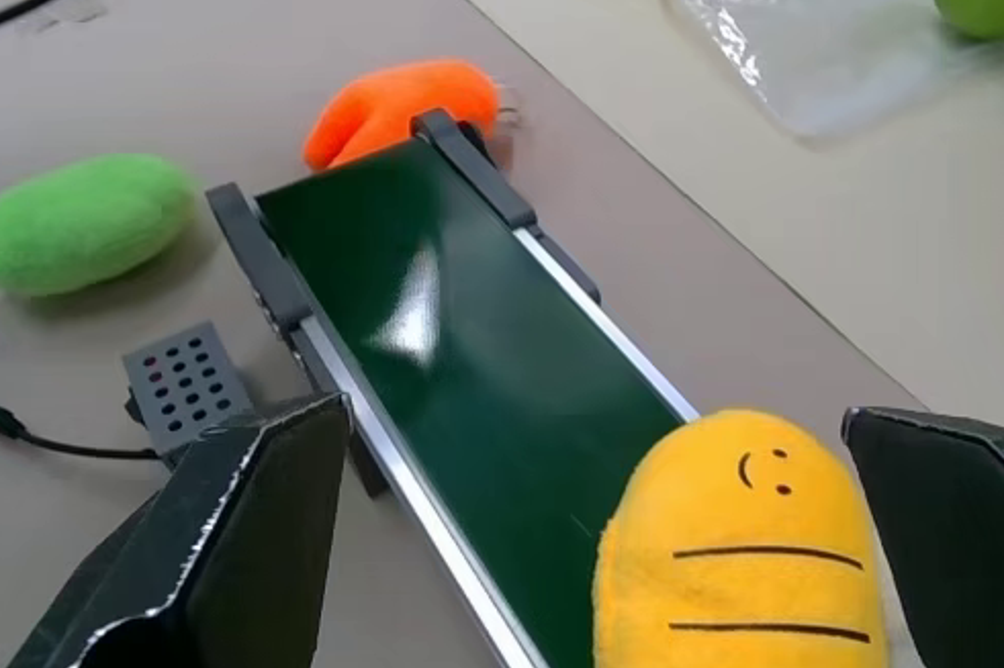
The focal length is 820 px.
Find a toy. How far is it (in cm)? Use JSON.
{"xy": [739, 597], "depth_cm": 16.6}
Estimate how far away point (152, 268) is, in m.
0.400
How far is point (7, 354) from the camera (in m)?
0.368
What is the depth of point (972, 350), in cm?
36.1
